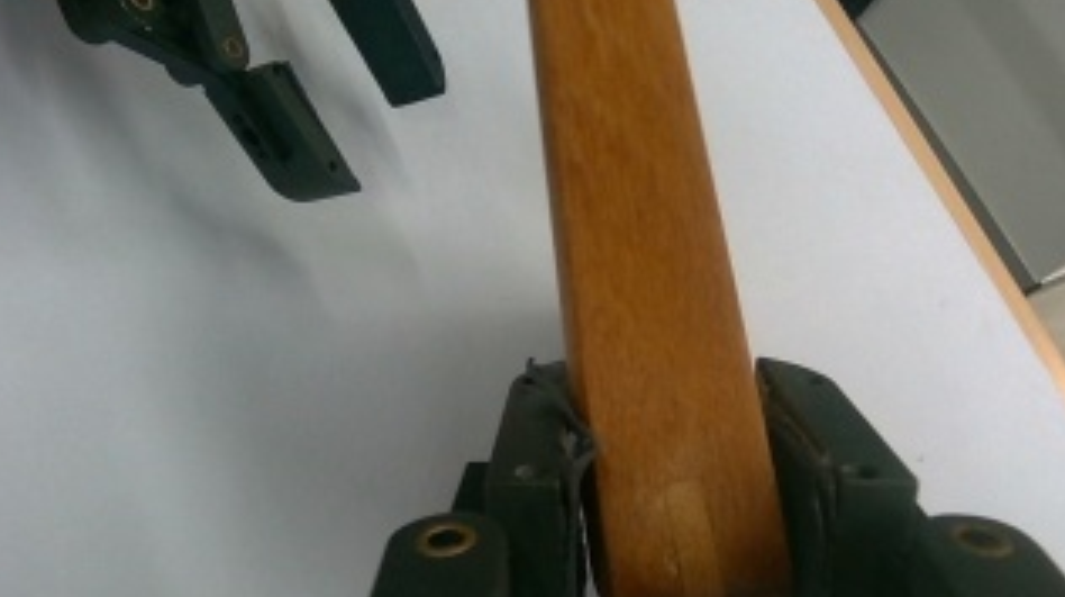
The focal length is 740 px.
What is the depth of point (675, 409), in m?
0.089
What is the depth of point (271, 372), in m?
0.215
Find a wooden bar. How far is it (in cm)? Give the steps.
Position in the image: (635, 261)
Opposite edges: (565, 307), (731, 282)
Apparent size = sqrt((731 - 565)^2 + (307 - 282)^2) = 168 px
Physical size ≈ 2.2 cm
Depth = focal length * physical size / apparent size = 740 * 2.2 / 168 = 9.7 cm
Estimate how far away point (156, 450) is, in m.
0.194
